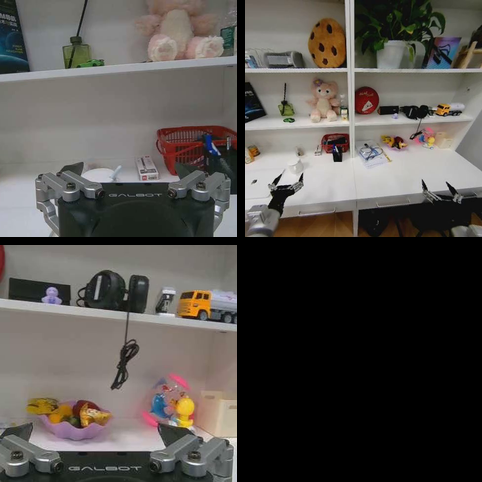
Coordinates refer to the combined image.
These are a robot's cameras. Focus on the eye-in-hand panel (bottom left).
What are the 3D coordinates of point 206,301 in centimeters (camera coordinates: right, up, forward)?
(24.2, 17.4, 78.1)

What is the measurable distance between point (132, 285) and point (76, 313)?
0.163 m

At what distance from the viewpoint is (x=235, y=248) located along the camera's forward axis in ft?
3.121

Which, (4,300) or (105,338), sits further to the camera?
(105,338)

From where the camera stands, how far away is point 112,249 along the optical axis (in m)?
0.831

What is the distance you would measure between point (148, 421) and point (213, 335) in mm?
405

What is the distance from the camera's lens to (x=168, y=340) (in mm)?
957

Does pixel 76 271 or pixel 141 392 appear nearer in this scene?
pixel 76 271

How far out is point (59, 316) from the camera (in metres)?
0.792

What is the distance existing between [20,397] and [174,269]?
664 millimetres

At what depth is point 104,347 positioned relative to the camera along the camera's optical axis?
87.1 cm

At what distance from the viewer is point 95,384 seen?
2.893ft

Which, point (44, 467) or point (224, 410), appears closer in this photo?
point (44, 467)

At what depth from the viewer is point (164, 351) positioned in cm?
95.8

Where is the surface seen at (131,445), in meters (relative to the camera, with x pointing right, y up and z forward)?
(0.034, -0.221, 0.716)

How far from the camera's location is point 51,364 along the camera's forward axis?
32.03 inches

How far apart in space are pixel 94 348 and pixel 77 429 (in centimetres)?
29.9
